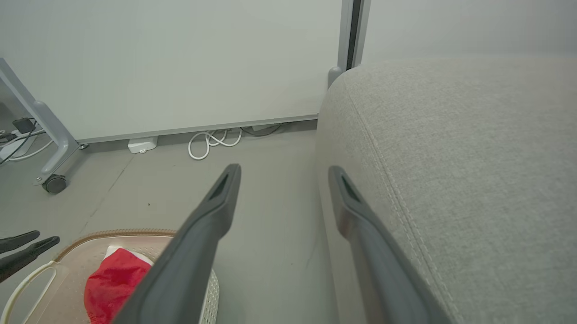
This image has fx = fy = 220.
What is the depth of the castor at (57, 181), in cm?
66.0
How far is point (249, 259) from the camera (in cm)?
49.9
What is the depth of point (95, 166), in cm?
78.0
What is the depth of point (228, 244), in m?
0.530
